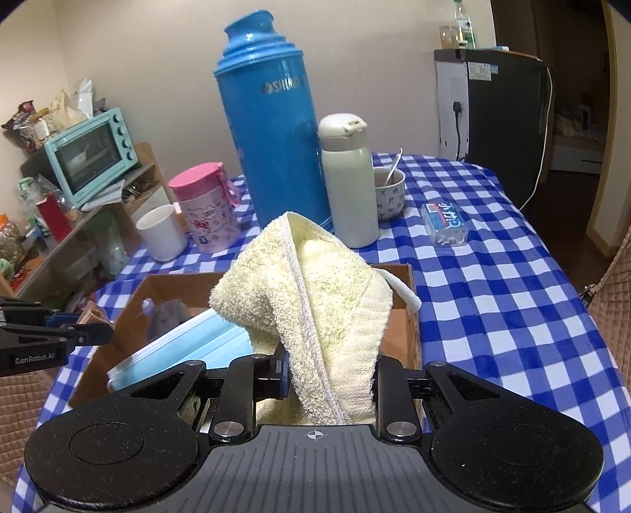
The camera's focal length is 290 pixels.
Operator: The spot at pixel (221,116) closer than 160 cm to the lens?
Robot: Yes
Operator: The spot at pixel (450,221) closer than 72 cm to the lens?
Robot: Yes
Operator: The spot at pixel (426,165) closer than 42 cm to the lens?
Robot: No
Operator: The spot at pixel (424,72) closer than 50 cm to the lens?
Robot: No
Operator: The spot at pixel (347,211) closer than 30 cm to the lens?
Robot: No
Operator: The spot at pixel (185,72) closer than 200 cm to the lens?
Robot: Yes
